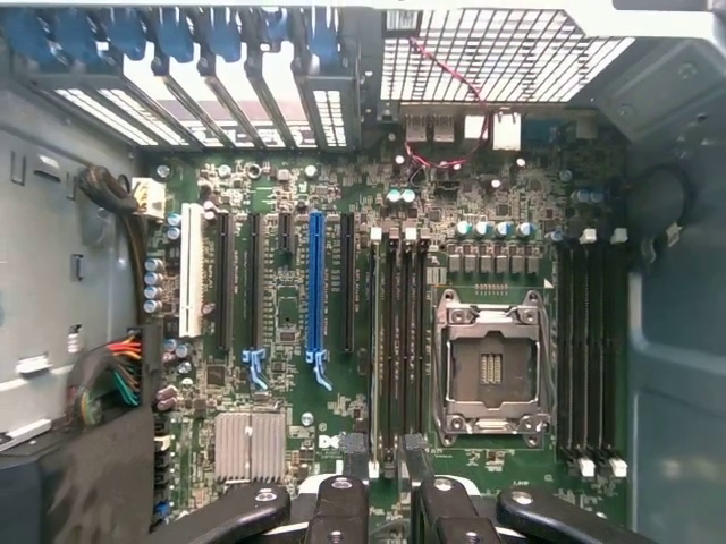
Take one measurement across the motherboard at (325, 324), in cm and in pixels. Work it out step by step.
Physical size ≈ 30.6 cm
Endpoints: (164, 326), (623, 323)
Size in the image = √((623 - 164)² + (326 - 323)²) = 459 px
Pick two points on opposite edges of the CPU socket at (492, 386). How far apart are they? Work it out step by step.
Physical size ≈ 8.4 cm
Endpoints: (491, 433), (495, 305)
Size in the image = √((495 - 491)² + (433 - 305)²) = 128 px
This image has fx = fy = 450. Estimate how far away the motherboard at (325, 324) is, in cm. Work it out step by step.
Distance from the camera = focal length · physical size / size in the image = 450 · 30.6 / 459 = 30.0 cm
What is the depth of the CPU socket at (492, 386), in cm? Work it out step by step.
Distance from the camera = focal length · physical size / size in the image = 450 · 8.4 / 128 = 29.5 cm
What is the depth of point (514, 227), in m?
0.299
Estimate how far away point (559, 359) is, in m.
0.294
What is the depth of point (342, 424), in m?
0.297
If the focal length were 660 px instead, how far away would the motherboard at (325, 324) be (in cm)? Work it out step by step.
Distance from the camera = focal length · physical size / size in the image = 660 · 30.6 / 459 = 44.0 cm
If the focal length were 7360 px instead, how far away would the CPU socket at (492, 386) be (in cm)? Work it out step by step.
Distance from the camera = focal length · physical size / size in the image = 7360 · 8.4 / 128 = 483.0 cm
